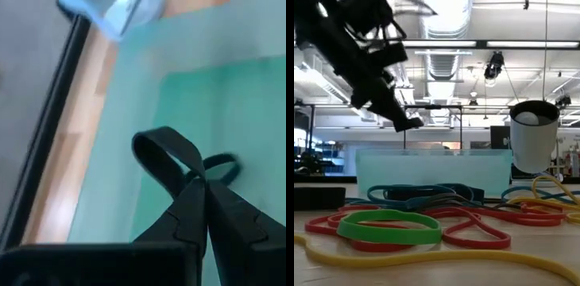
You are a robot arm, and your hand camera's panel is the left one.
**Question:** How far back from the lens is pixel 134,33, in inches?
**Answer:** 14.2in.

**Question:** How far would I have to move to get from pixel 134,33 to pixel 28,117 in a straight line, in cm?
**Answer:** 189.5cm.

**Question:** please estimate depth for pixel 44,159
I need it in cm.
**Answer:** 36.0cm.

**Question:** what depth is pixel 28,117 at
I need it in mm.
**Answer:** 2064mm.

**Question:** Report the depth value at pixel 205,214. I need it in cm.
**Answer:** 7.9cm.

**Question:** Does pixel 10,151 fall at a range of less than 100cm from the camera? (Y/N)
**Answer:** N.

